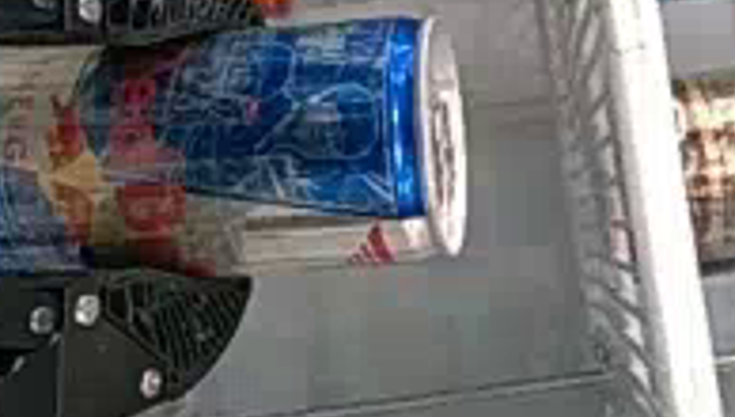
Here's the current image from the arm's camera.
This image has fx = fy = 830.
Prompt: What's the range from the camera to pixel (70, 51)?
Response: Approximately 17.9 centimetres.

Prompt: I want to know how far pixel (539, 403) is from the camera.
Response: Its depth is about 47.6 centimetres.

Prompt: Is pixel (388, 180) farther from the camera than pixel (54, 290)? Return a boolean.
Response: true

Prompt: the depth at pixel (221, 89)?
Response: Estimated at 16.7 centimetres.

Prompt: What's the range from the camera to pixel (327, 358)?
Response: 57.3 centimetres or so.

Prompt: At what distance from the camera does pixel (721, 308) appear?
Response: 53.1 centimetres or so.

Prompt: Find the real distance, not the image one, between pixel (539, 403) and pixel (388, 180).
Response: It comes to 35.1 centimetres.

